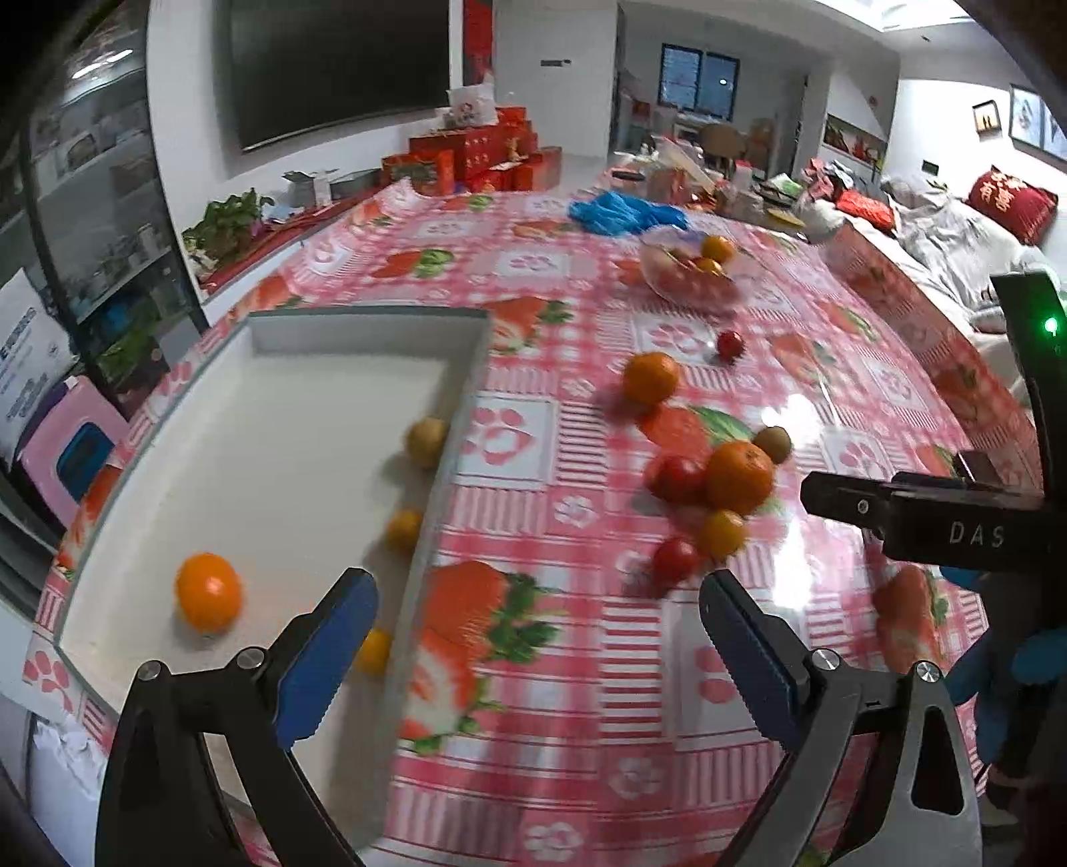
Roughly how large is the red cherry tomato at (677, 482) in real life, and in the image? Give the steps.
Real size: about 2.4 cm
Endpoints: (670, 503), (686, 457)
Apparent size = sqrt((686 - 670)^2 + (503 - 457)^2) = 49 px
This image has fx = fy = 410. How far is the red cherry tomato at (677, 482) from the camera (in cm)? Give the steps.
Distance = focal length * real size / apparent size = 410 * 2.4 / 49 = 20.1 cm
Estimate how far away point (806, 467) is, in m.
0.22
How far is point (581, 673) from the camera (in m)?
0.15
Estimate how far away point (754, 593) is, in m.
0.17
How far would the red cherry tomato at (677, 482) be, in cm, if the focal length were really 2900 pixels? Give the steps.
Distance = focal length * real size / apparent size = 2900 * 2.4 / 49 = 142.0 cm
